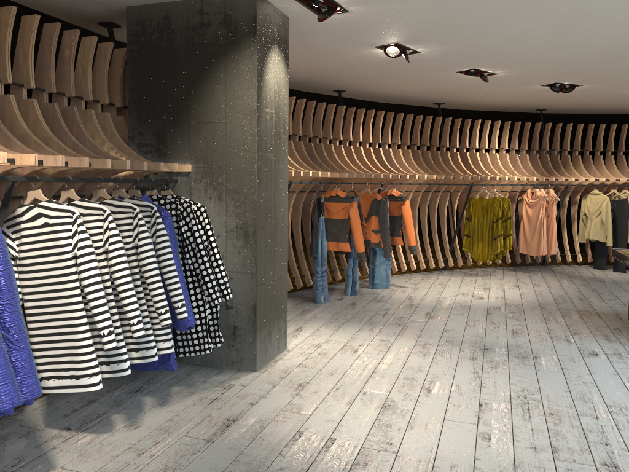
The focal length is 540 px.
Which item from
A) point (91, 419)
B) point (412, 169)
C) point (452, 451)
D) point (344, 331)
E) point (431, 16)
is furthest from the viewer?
point (412, 169)

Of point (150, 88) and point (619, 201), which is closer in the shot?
point (150, 88)

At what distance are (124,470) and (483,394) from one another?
231 centimetres

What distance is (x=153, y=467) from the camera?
2.71 m

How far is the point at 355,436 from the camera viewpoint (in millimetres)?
3068

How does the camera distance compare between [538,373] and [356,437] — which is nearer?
[356,437]

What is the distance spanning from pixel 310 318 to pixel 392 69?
121 inches

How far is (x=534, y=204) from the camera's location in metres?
8.80

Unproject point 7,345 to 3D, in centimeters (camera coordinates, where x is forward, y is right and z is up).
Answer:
(238, -134, -52)

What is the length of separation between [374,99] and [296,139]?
2.23 metres

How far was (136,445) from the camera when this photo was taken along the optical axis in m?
2.94

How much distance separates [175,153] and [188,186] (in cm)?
27

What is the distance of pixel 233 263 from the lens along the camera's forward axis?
4.10 metres

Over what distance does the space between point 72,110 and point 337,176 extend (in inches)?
128

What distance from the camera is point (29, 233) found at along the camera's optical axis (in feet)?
9.53

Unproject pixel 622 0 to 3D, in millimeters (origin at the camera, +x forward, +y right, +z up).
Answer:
(4014, 2270, 1663)

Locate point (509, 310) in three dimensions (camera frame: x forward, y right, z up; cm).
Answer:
(621, 222, -95)

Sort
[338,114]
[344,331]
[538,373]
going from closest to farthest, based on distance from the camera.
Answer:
[538,373] → [344,331] → [338,114]

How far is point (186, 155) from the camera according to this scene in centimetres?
416

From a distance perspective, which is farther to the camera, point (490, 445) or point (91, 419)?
point (91, 419)

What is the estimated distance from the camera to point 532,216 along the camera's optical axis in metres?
8.82

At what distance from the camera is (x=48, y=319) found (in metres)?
2.91

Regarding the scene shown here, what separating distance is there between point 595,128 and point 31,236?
14.5 m
